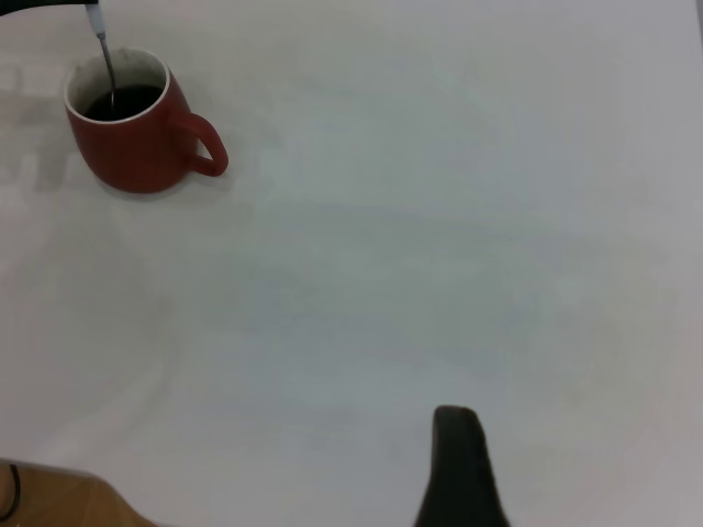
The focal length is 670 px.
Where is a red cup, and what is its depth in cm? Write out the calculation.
Pixel: (143, 153)
Endpoints: (77, 142), (188, 106)
Apparent span = sqrt((188 - 77)^2 + (142 - 106)^2) = 117 px
True span ≈ 8.9 cm
Distance from the camera = focal length * true span / apparent span = 670 * 8.9 / 117 = 51.0 cm
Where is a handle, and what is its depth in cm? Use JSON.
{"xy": [189, 123], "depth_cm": 52.0}
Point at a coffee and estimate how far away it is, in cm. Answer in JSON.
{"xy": [133, 99], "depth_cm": 55.2}
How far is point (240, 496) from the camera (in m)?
0.45
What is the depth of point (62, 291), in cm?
52.0
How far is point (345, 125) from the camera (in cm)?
60.5
